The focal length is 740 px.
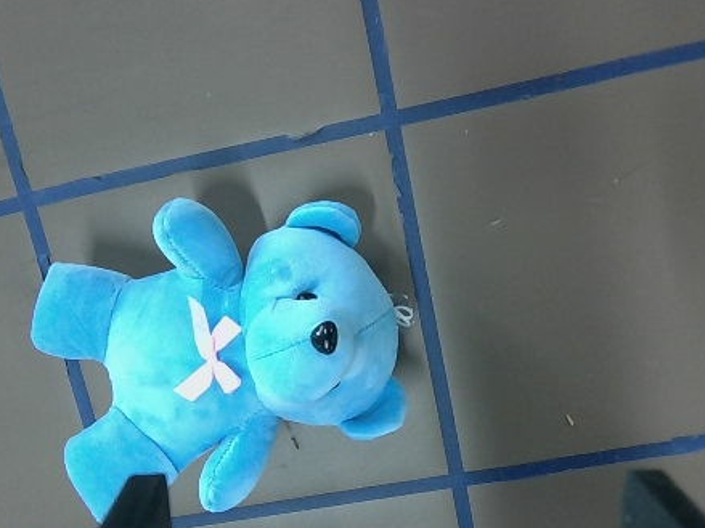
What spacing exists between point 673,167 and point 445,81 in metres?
0.142

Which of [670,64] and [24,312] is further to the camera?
[24,312]

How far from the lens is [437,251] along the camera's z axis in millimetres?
457

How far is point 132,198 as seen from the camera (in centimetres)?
46.8

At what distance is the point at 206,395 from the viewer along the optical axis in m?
0.419

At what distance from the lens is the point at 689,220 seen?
0.444 m

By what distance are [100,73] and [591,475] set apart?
395 millimetres

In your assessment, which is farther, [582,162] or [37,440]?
[37,440]

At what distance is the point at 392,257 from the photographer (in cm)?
45.8

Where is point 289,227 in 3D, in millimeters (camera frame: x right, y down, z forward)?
(-37, -21, 435)

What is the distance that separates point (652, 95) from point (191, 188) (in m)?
0.279

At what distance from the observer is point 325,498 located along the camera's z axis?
0.478 meters

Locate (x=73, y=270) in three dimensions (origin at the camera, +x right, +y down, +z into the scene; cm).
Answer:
(-16.6, 0.4, 43.9)

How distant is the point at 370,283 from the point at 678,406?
0.677ft

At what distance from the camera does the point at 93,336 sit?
1.416 feet

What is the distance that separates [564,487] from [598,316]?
110mm

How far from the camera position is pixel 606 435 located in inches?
18.11

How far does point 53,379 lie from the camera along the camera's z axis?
0.484 metres

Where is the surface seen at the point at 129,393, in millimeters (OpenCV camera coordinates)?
(-130, 76, 425)

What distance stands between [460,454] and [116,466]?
8.27 inches
